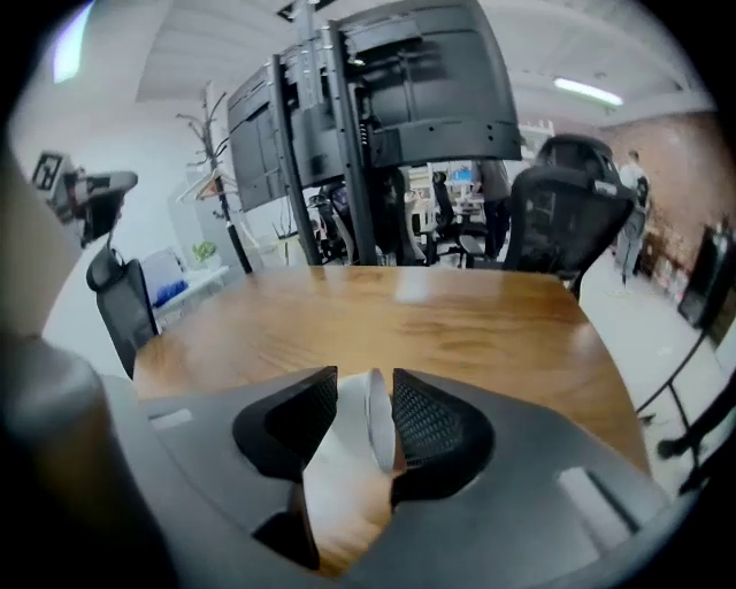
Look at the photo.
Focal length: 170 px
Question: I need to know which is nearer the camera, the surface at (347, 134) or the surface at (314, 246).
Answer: surface at (347, 134)

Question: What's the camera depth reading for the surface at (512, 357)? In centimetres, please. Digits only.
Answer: 15.2

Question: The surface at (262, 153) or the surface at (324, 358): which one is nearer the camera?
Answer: surface at (324, 358)

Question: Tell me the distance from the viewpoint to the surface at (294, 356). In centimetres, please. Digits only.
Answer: 21.9

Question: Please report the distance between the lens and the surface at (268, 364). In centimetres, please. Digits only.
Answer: 21.1

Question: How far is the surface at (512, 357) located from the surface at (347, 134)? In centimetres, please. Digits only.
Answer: 52.1

